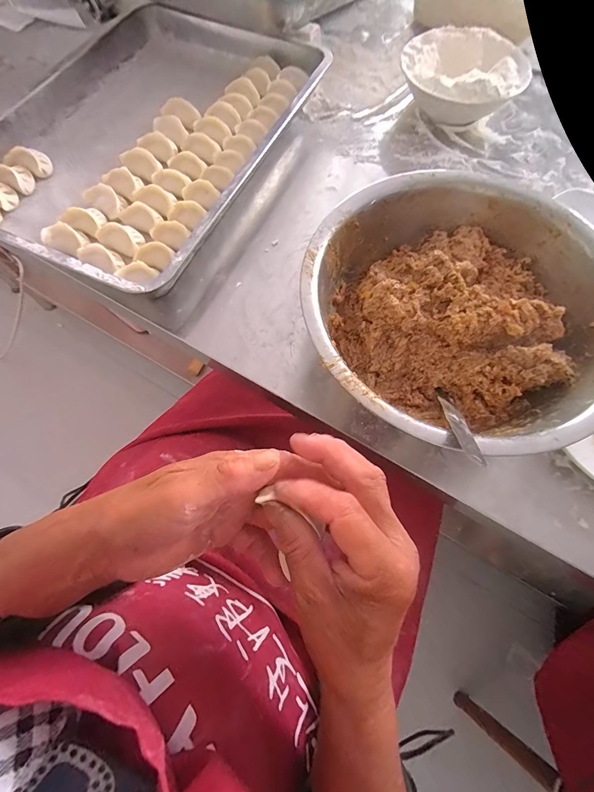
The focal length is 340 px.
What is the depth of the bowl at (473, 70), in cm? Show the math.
Opposite edges: (402, 71), (531, 71)
Real size ≈ 18.2 cm
Size in the image = 531 - 402 = 129 px
Depth = focal length × real size / size in the image = 340 × 18.2 / 129 = 48.0 cm
